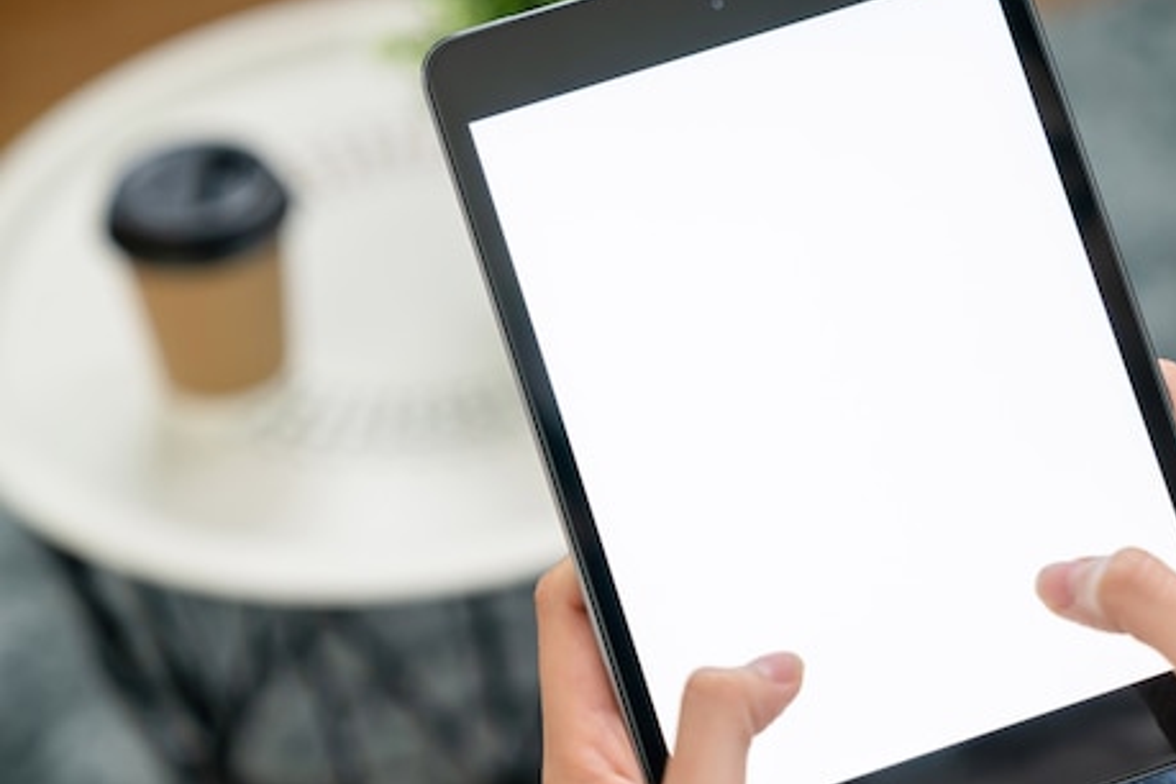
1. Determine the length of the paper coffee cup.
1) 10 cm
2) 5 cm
1
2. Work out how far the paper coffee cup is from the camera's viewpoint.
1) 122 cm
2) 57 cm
1
